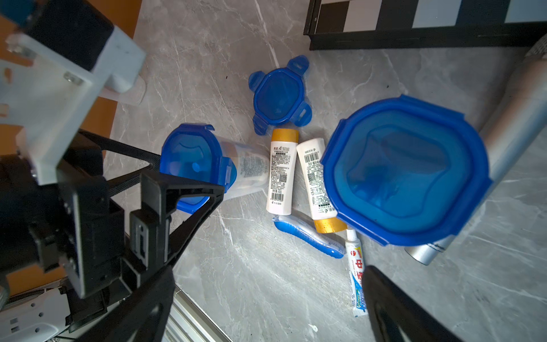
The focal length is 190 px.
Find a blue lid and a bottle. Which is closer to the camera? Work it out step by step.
Blue lid: at (405, 160), depth ≈ 11.6 cm
Bottle: at (283, 137), depth ≈ 28.2 cm
Comparison: 11.6 < 28.2
Closer to the camera: blue lid
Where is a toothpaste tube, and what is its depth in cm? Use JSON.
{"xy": [356, 264], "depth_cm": 24.2}
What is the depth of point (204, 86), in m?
0.382
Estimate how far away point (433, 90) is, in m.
0.227
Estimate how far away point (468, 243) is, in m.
0.211
